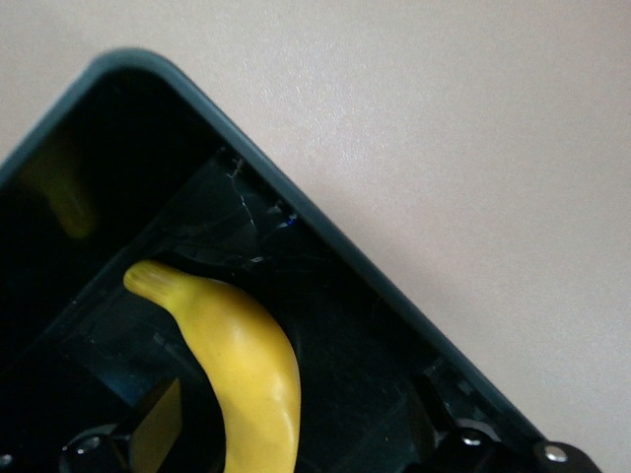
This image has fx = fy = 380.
Input: Which one is more distant from the lens: the spot at pixel column 457, row 271 or the spot at pixel column 281, row 192?
Output: the spot at pixel column 457, row 271
Input: Depth of the banana at pixel column 237, row 370 from the viewer (inches)?
Output: 6.5 in
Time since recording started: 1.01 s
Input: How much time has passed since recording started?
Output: 1.01 s
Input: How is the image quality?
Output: Slightly soft and grainy
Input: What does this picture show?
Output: A yellow banana, possibly a toy one, lies in a dark, shiny container on a plain beige surface, with parts of a gripper at the bottom edge.
Input: How far away does the spot at pixel column 219, row 260 sit from the point where this was shot (inches)?
Output: 7.6 in
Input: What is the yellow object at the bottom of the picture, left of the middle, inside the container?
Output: A banana, possibly a toy
